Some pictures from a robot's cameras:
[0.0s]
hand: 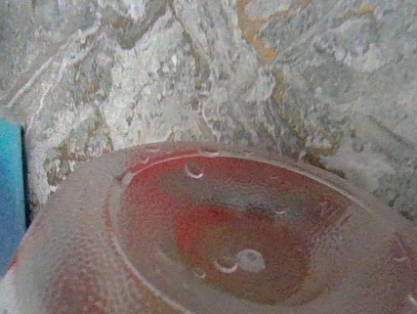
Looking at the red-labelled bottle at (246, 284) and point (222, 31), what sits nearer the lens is the red-labelled bottle at (246, 284).
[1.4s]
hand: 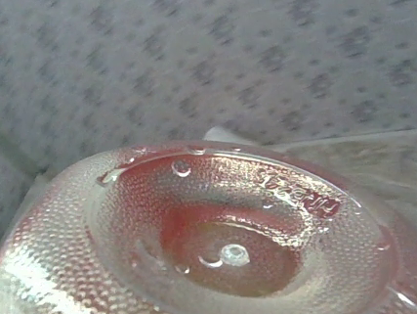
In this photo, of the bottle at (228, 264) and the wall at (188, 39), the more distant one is the wall.
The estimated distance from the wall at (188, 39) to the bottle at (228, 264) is 526 millimeters.
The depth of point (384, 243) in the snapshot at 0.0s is 70 millimeters.
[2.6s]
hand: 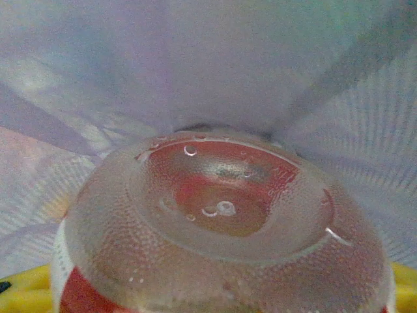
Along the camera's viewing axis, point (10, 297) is 58 millimeters out.
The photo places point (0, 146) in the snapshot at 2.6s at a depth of 241 millimeters.
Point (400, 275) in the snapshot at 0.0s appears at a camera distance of 64 millimeters.
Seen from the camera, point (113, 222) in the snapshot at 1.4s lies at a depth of 83 millimeters.
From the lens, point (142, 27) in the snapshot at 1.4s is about 583 millimeters away.
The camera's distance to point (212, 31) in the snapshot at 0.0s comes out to 104 millimeters.
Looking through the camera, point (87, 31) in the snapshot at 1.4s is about 608 millimeters away.
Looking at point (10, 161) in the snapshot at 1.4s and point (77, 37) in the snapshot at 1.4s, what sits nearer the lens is point (77, 37) in the snapshot at 1.4s.
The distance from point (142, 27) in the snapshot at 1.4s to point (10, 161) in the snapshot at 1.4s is 545 millimeters.
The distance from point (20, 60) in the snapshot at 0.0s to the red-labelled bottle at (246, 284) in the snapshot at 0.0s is 143 millimeters.
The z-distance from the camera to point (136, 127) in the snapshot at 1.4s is 764 millimeters.
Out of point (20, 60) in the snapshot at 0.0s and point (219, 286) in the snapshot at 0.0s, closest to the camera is point (219, 286) in the snapshot at 0.0s.
